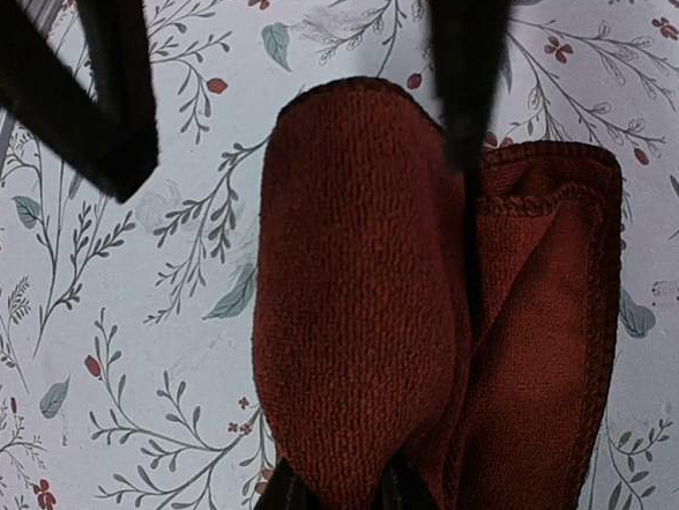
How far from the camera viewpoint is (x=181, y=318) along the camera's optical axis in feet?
0.454

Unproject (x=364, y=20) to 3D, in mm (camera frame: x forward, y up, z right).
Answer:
(152, 103, 11)

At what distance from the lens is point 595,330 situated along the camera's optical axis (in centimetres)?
10.4

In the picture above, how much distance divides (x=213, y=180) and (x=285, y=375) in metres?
0.099

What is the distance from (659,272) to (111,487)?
0.785ft

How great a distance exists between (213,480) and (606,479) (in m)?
0.146

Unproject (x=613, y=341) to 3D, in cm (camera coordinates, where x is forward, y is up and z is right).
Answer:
(10.1, -2.7, 8.6)

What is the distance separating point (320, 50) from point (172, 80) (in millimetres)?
71

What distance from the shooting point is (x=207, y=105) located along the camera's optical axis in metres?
0.154

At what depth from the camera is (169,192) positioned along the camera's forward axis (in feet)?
0.489

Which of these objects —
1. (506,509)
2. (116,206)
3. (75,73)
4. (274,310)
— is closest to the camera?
(274,310)

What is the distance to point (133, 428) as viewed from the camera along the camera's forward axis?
0.438ft

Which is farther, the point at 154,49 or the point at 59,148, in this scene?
the point at 154,49

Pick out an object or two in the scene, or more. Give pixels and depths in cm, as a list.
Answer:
- rolled dark maroon towel [362,300]: 7.1 cm

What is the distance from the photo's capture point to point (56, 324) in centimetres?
14.7

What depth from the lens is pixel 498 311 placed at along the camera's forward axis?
0.105 m

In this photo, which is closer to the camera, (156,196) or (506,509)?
(506,509)

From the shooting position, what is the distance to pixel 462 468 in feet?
0.332
